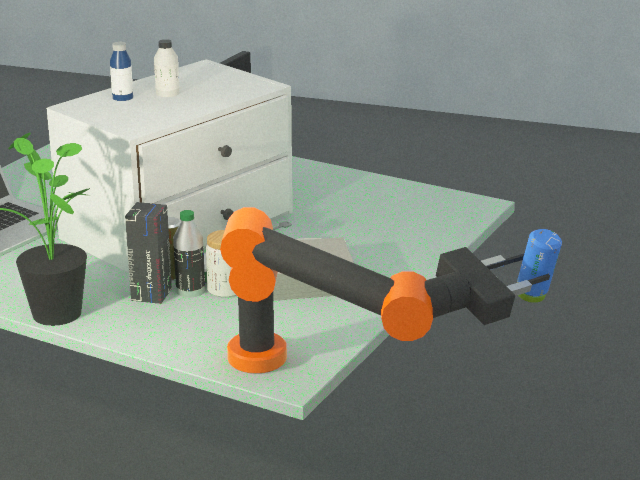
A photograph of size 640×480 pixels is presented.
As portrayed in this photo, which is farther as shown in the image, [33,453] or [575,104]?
[575,104]

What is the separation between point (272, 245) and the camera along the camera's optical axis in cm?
246.3

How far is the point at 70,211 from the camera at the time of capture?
2638 mm

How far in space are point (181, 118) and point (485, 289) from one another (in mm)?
889

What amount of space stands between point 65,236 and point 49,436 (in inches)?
38.10

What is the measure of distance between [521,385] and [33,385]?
1504mm

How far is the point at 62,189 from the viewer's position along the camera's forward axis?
10.045 ft

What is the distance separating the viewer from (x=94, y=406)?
4014 mm

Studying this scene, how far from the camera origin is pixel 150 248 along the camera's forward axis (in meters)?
2.794

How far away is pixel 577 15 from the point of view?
5.931 metres

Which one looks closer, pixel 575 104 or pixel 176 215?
pixel 176 215

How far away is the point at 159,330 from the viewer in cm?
274.4

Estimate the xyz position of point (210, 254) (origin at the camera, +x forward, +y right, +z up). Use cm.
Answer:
(283.4, -23.2, -3.1)

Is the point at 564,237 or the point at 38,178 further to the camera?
the point at 564,237

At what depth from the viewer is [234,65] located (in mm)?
5851

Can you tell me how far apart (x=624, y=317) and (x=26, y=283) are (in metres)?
2.418

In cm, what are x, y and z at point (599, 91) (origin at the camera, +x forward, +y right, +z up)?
(604.2, 126.3, 67.1)

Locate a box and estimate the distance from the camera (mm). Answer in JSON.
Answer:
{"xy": [148, 252], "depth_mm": 2799}
